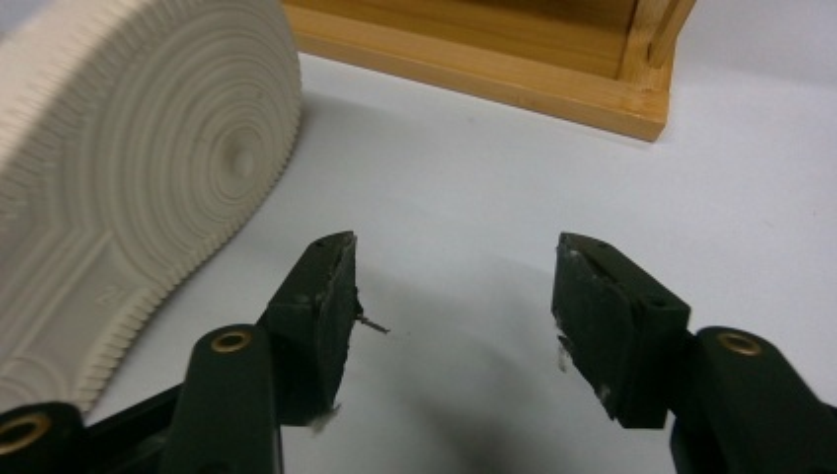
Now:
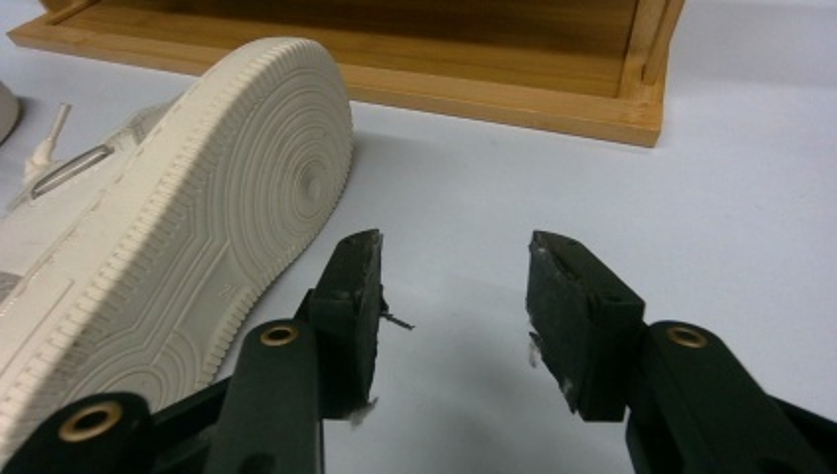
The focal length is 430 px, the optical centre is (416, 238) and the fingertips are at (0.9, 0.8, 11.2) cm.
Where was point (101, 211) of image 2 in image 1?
out of view
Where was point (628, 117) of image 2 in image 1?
[630, 104]
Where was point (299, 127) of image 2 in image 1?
[221, 82]
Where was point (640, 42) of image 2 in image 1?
[647, 16]
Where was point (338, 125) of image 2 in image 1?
[281, 83]
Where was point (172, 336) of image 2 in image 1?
[14, 364]
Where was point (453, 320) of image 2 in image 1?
[437, 323]
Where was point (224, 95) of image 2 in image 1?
[91, 25]
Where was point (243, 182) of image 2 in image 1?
[131, 153]
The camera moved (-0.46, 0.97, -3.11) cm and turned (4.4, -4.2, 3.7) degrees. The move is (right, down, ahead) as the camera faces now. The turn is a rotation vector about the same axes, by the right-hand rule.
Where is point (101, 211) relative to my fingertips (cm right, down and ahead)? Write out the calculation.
In image 1: out of view, so can't triangulate
Depth by eye: about 10.9 cm
Right of the camera = (x - centre x) * depth / focal length = (101 - 416) * 10.9 / 430 = -8.0 cm
Down from the camera = (y - centre y) * depth / focal length = (211 - 238) * 10.9 / 430 = -0.7 cm
Offset = (right, down, depth) - fingertips = (-8.0, -0.7, 10.9) - (0.9, 0.8, 11.2) = (-8.9, -1.5, -0.3) cm
If I closed now, would that point be between the fingertips? no
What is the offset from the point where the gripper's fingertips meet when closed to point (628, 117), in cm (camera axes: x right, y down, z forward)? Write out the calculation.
In image 1: (630, 104)
Lens distortion: small
With the camera's turn undone = (630, 104) rotated by (-4.4, 4.2, -3.7) degrees = (657, 120)
Parallax in x = 657 - 628 = 29 px
Pixels from centre = 657 - 416 = 241 px
Depth = (focal length * move right - pixels from centre * move ahead) / parallax = (430 * (-0.46) - 241 * (-3.11)) / 29 = (-197.8 - (-749.51)) / 29 = 551.71 / 29 = 19.0 cm
Right of the camera = (x - centre x) * depth / focal length = (628 - 416) * 19.0 / 430 = 9.4 cm
Down from the camera = (y - centre y) * depth / focal length = (117 - 238) * 19.0 / 430 = -5.3 cm
Offset = (right, down, depth) - fingertips = (9.4, -5.3, 19.0) - (0.9, 0.8, 11.2) = (8.5, -6.1, 7.8) cm
If I closed now, would that point be between the fingertips? no
